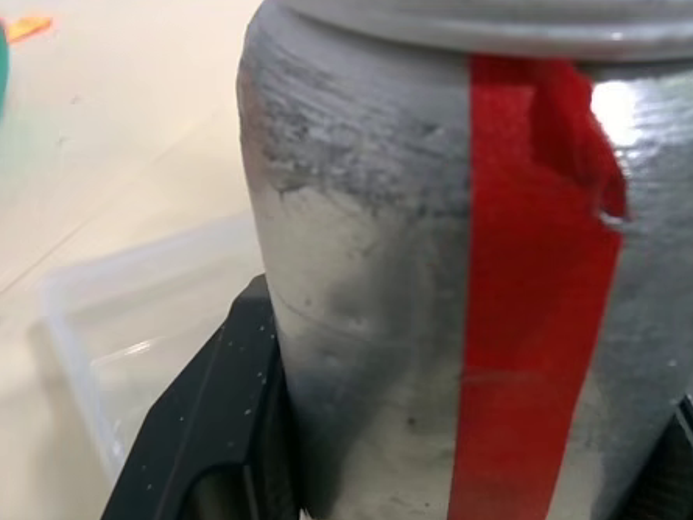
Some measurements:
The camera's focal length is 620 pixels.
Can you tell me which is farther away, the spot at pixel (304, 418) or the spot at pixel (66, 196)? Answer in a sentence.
Depth comparison of the spot at pixel (304, 418) and the spot at pixel (66, 196): the farther is the spot at pixel (66, 196).
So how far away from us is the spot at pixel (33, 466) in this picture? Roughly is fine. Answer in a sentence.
The depth of the spot at pixel (33, 466) is 9 inches.
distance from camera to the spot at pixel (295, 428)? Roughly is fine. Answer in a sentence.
The spot at pixel (295, 428) appears at a camera distance of 3 inches.
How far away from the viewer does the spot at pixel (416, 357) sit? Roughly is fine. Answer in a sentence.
Seen from the camera, the spot at pixel (416, 357) lies at a depth of 2 inches.
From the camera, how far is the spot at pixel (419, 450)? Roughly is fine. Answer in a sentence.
Measured from the camera, the spot at pixel (419, 450) is 2 inches away.
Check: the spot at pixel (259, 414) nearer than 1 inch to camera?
No
